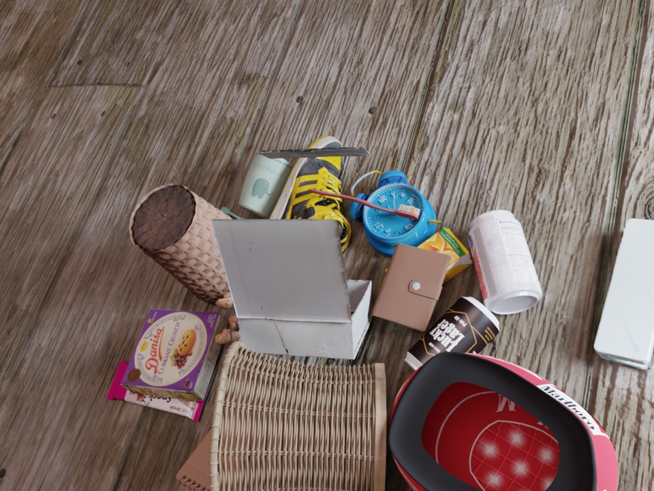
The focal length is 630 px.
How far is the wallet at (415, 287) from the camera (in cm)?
92.3
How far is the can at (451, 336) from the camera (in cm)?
87.7
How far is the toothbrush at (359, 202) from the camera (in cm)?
98.3
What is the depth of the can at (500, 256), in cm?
89.6
